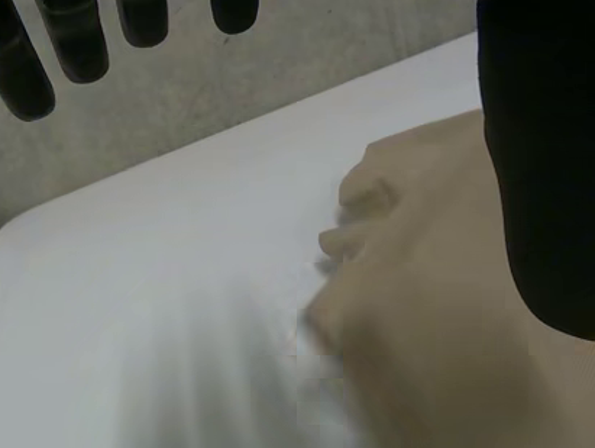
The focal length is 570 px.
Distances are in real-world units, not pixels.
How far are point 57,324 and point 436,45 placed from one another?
1.889 ft

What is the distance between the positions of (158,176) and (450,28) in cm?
41.5

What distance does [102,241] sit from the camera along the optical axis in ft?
1.746

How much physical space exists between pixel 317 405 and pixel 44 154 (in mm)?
553

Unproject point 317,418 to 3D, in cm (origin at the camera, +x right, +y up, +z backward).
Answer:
(0.9, -9.0, -26.3)

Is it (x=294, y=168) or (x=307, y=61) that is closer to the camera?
(x=294, y=168)

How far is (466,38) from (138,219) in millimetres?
470

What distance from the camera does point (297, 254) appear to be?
15.61 inches

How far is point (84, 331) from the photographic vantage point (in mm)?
397

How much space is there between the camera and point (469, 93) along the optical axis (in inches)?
21.99

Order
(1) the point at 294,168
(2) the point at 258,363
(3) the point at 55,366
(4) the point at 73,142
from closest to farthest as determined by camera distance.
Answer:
(2) the point at 258,363 < (3) the point at 55,366 < (1) the point at 294,168 < (4) the point at 73,142

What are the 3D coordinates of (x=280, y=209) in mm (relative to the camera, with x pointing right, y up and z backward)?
(-15, 12, -468)

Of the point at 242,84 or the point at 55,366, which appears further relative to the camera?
the point at 242,84

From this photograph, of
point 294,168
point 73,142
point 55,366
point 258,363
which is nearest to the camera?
point 258,363

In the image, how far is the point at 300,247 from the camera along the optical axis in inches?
15.97

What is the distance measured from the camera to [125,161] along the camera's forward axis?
710mm

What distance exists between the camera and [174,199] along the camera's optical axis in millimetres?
566

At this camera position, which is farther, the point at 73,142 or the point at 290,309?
the point at 73,142

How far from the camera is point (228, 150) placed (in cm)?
65.0

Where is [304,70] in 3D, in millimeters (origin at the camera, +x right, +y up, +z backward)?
(8, 192, -722)

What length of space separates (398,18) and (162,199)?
380mm

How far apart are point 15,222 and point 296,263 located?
44.8cm

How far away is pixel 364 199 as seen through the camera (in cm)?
41.5
